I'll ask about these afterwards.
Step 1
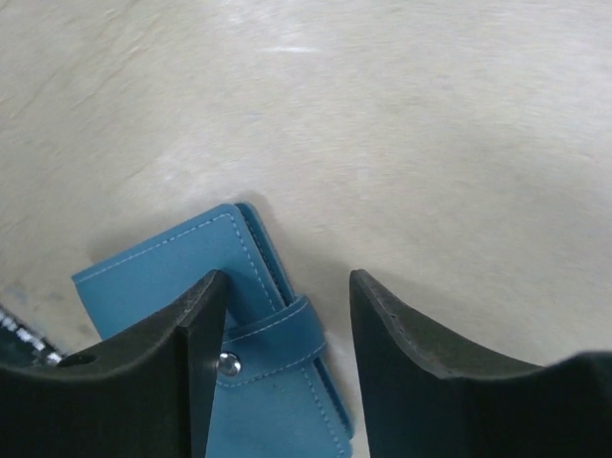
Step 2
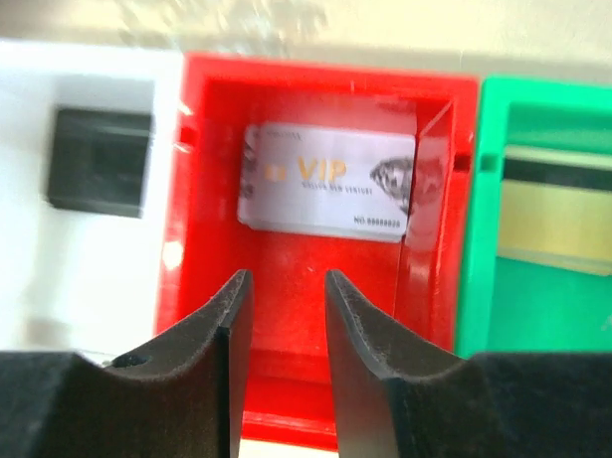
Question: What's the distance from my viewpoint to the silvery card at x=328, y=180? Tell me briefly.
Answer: Somewhere near 240 mm.

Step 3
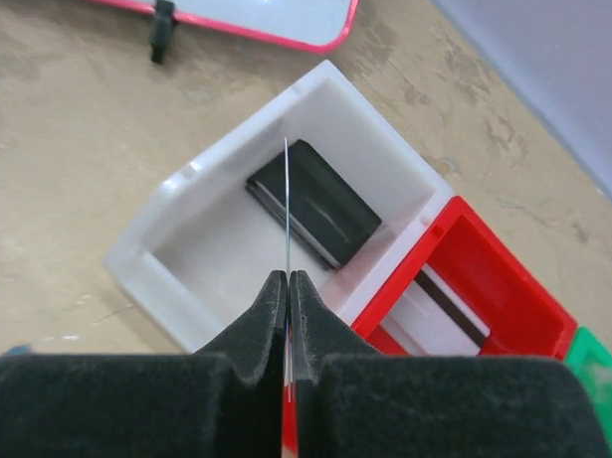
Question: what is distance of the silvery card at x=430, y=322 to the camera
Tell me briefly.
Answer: Maybe 321 mm.

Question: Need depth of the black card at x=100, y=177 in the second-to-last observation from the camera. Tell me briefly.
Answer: Roughly 244 mm from the viewpoint.

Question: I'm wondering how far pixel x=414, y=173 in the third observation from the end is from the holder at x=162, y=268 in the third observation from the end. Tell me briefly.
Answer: About 94 mm, straight-line.

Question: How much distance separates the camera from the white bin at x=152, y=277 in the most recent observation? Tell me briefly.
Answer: About 232 mm.

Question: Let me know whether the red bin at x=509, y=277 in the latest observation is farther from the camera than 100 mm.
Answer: yes

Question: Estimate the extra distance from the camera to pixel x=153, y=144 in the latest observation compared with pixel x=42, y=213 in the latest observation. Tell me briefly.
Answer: Looks like 40 mm.

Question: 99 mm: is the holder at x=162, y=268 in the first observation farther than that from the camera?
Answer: yes

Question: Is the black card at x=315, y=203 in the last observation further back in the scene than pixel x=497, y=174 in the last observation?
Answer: no

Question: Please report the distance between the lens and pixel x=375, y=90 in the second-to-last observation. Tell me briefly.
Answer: Depth: 175 mm.

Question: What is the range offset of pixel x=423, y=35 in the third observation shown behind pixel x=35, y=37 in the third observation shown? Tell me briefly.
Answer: About 149 mm further away.

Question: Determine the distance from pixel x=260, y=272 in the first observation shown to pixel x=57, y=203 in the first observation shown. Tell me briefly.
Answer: 91 mm or so.

